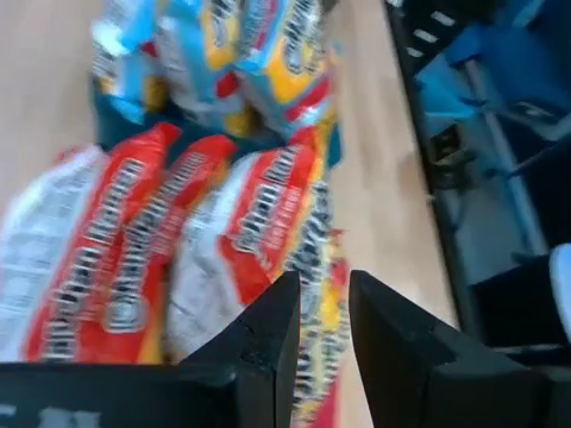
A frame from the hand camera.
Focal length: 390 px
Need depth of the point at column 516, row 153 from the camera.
91.0 inches.
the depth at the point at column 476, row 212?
79.5 inches.
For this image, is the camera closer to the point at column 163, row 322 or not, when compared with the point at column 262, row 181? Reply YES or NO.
YES.
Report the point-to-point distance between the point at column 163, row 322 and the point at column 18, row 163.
7.3 inches.
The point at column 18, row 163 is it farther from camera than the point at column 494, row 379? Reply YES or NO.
YES.
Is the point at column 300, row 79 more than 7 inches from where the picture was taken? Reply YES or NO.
YES.
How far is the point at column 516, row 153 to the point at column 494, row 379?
105.6 inches.
